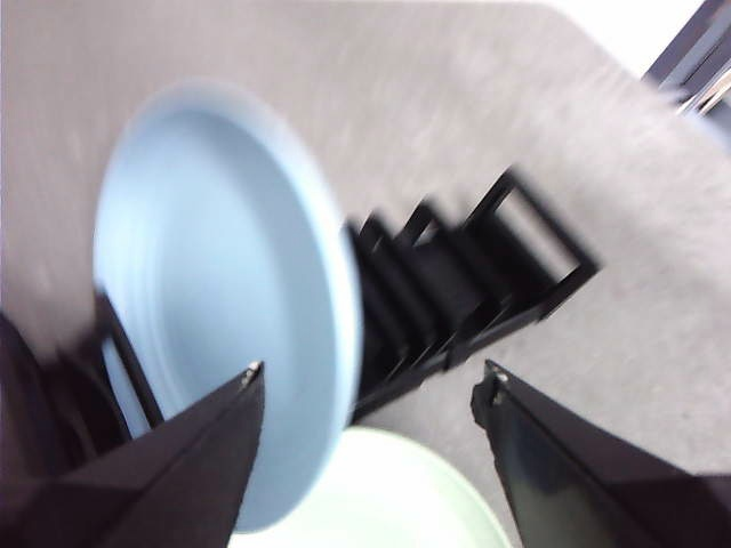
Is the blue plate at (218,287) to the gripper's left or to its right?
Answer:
left
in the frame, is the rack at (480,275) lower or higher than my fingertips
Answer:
higher
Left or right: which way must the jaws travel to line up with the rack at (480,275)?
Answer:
right
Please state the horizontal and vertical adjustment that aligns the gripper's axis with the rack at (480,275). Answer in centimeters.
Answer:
right: 7.9 / down: 6.3
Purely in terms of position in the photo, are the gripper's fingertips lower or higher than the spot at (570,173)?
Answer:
lower
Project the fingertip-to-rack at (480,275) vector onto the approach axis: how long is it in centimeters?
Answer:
24.4
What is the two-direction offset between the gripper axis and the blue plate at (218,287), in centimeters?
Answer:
left: 8.4 / down: 3.3
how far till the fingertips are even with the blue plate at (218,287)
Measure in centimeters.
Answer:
14.6
